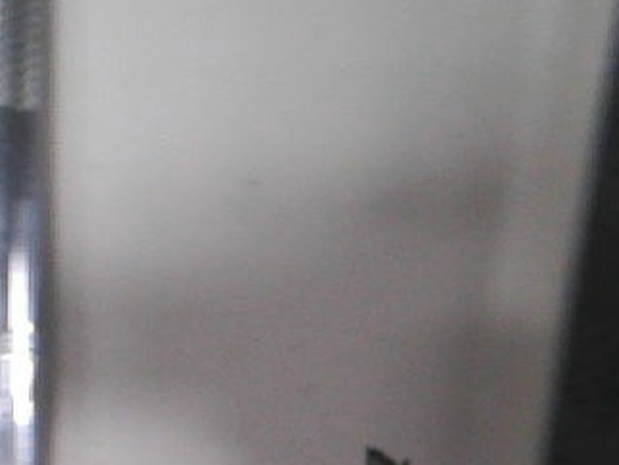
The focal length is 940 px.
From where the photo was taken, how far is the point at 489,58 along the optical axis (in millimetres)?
153

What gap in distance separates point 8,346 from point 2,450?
0.061 feet

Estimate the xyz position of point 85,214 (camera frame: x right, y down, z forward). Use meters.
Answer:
(-0.037, -0.003, 0.153)

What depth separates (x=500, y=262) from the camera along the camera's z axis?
0.16 m

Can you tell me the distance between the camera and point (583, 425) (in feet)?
0.54

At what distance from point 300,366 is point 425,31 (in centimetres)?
5.7

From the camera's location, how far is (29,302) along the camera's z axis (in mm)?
154

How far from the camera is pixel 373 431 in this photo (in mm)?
161

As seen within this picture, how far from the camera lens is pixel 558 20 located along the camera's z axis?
0.498ft

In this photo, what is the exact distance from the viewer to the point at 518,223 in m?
0.16

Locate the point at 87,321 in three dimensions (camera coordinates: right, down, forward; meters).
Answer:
(-0.037, 0.015, 0.156)

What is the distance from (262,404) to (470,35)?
6.8cm

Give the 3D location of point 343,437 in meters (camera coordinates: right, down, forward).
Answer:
(0.006, 0.035, 0.161)

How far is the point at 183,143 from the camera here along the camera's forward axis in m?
0.15

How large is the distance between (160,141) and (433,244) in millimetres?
47

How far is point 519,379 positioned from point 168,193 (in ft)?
0.22

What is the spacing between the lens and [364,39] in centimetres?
15.2

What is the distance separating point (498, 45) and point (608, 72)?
18mm
